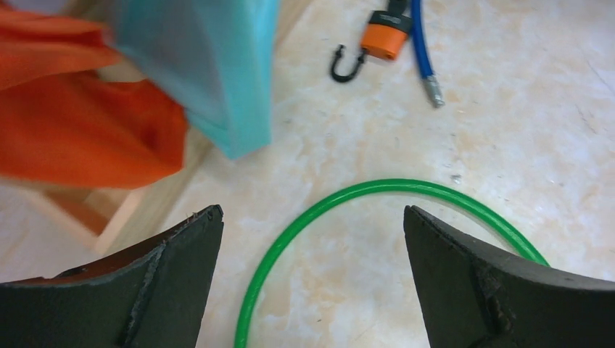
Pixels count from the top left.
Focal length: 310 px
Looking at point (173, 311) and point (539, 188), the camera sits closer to point (173, 311).
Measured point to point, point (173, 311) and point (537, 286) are four inches apart.
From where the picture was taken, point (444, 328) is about four inches away.
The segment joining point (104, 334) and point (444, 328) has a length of four inches.
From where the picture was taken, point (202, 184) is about thirteen inches away.
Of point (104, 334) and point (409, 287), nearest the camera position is point (104, 334).
